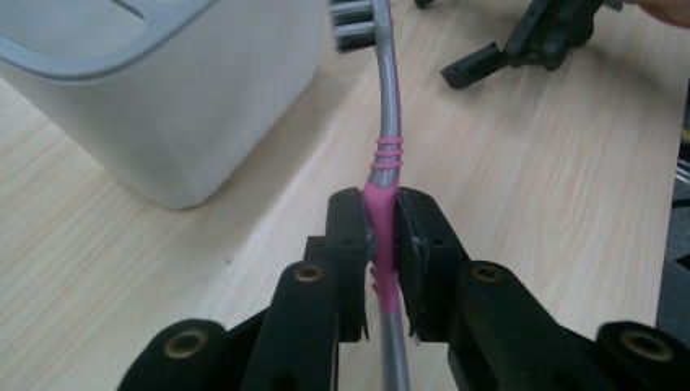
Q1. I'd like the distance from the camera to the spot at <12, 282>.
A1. About 6.7 in

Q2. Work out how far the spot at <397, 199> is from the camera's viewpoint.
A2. About 3.8 in

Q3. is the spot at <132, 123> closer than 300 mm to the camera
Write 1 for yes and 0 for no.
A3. 1

